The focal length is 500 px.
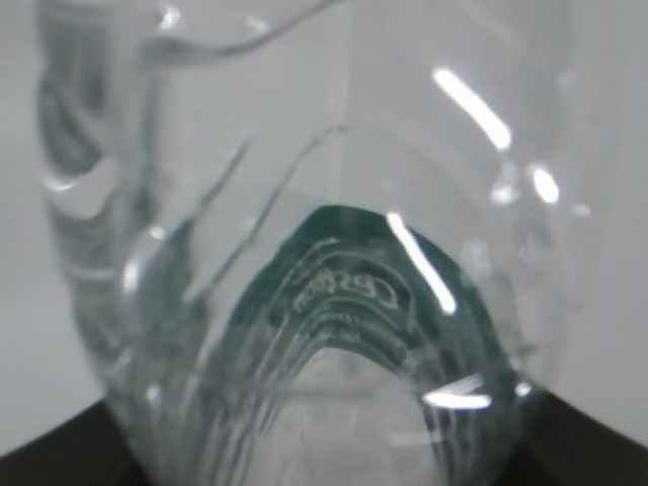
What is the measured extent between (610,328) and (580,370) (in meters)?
0.037

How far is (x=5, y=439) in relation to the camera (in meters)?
0.260

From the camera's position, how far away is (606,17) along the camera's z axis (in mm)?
376

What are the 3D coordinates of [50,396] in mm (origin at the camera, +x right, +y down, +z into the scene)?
(-159, 99, 288)

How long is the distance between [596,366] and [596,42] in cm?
23.5

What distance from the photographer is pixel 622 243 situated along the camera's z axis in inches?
14.09

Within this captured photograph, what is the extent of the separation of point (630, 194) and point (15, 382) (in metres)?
0.406

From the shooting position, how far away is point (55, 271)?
264 mm

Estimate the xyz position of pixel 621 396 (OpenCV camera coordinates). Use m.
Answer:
(0.205, 0.119, 0.348)

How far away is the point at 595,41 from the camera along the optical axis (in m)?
0.369

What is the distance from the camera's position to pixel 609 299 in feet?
1.172

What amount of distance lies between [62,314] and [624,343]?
14.40 inches

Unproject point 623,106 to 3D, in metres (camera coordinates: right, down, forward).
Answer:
(0.217, -0.086, 0.366)

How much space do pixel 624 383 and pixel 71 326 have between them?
0.364m

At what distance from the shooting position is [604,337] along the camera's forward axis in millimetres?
354

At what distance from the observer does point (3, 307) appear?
0.237 metres

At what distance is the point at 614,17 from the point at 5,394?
1.525 ft

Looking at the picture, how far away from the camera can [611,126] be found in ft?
1.174
